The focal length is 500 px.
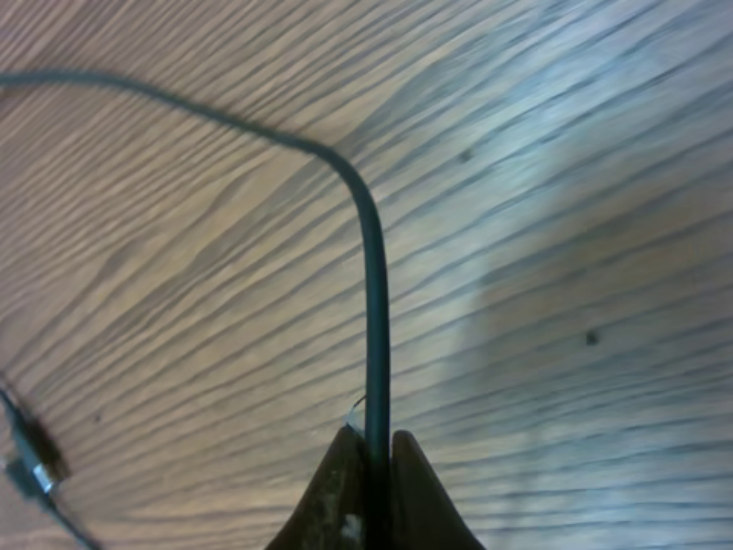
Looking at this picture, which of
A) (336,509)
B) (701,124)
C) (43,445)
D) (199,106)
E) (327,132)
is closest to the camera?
(336,509)

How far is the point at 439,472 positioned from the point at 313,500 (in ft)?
0.402

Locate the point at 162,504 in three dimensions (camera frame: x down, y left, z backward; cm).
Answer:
(11.3, 10.0, -24.6)

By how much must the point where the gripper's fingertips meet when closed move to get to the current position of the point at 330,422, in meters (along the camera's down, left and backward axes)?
(0.023, 0.017, -0.098)

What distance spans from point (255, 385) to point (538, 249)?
0.125 m

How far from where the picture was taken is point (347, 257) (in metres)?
0.177

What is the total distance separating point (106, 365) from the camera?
0.803 ft

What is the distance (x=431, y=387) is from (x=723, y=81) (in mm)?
123

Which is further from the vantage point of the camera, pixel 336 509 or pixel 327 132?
pixel 327 132

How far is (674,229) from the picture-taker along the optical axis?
132 mm

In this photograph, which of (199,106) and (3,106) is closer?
(199,106)

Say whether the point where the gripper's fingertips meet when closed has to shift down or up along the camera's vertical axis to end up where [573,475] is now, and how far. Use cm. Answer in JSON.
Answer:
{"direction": "down", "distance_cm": 3.0}

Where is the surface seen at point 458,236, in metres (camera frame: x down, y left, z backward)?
(-0.013, -0.030, -0.158)

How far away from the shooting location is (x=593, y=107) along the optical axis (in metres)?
0.135

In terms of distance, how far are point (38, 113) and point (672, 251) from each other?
264 mm

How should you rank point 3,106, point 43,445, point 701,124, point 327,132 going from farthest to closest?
point 43,445 → point 3,106 → point 327,132 → point 701,124

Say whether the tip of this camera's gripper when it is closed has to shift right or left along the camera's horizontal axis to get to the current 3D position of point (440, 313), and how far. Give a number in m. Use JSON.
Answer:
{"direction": "right", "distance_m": 0.021}

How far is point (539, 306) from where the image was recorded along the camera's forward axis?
0.151 metres

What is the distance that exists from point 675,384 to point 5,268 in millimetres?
308

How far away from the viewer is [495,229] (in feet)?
0.501

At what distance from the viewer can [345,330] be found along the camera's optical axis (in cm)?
18.3

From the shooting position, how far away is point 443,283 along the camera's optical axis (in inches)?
6.43

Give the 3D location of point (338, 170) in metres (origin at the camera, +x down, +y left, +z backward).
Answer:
(-0.036, 0.009, -0.172)

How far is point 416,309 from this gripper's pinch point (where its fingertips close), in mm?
79

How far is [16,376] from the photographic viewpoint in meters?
0.280

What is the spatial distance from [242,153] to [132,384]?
0.128 metres

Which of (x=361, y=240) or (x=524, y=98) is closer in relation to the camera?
(x=524, y=98)
